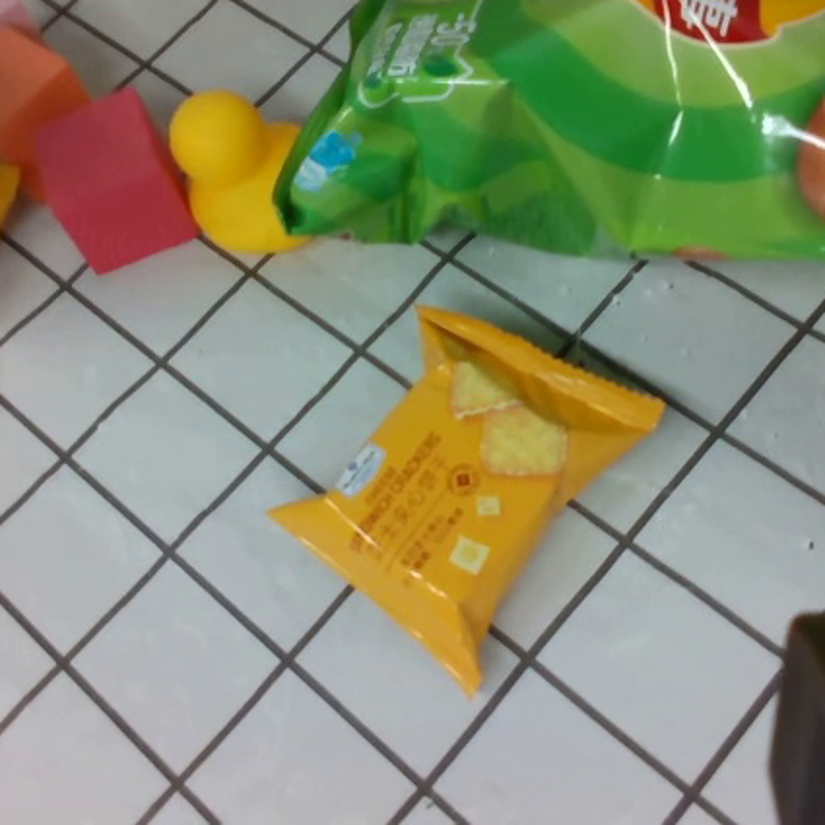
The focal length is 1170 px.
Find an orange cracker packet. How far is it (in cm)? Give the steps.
Location: (437, 513)
Endpoints: (375, 600), (543, 353)
Size in pixels = √((543 - 375)² + (600 - 353)²) = 299 px
True size ≈ 7.7 cm
Depth = focal length · true size / size in pixels = 1170 · 7.7 / 299 = 30.1 cm
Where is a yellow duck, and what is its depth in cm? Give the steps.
Location: (231, 154)
Endpoints: (232, 94), (241, 251)
Size in pixels = √((241 - 232)² + (251 - 94)²) = 157 px
True size ≈ 4.6 cm
Depth = focal length · true size / size in pixels = 1170 · 4.6 / 157 = 34.3 cm
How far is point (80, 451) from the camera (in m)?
0.34
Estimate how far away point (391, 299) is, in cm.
34.6
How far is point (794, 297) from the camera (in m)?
0.32
